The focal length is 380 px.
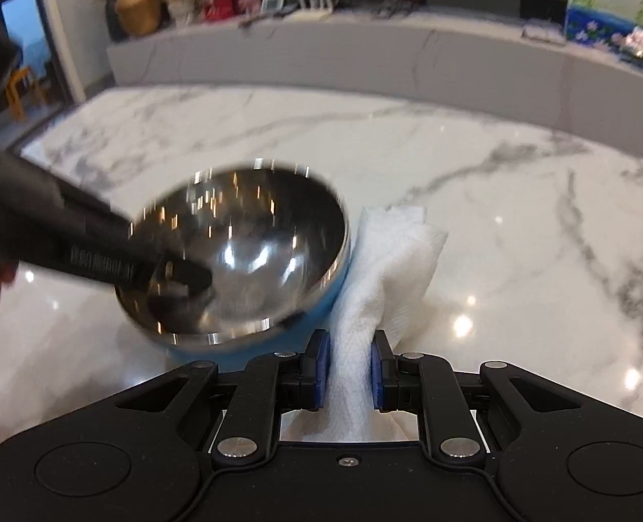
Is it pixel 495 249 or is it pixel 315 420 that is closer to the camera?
pixel 315 420

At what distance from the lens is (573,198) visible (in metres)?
0.283

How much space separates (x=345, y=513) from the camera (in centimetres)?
4.4

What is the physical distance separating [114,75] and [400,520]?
9.446 feet

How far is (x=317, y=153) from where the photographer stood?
37.3cm

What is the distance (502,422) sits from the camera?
0.223ft

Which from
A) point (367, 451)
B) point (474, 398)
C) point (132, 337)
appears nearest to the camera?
point (367, 451)

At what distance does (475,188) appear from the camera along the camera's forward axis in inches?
12.10

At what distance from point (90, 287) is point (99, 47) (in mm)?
2665

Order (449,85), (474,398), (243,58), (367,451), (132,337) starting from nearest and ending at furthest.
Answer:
(367,451)
(474,398)
(132,337)
(449,85)
(243,58)

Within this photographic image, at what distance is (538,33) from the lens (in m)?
1.006

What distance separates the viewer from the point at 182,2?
65.17 inches

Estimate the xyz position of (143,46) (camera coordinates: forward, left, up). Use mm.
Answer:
(1815, 1083, 1248)

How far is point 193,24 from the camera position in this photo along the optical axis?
173.2cm

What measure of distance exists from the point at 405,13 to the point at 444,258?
4.719 feet

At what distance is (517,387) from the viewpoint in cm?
7.8

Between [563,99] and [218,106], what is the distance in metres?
1.144

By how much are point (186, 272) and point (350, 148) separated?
0.232 meters

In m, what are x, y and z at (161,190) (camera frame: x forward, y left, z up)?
(0.368, 0.167, 0.072)

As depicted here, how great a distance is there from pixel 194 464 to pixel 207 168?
0.369 m

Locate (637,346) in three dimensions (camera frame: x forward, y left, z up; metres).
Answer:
(0.180, -0.205, -0.059)

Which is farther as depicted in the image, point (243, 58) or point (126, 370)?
point (243, 58)

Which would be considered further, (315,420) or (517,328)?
(517,328)
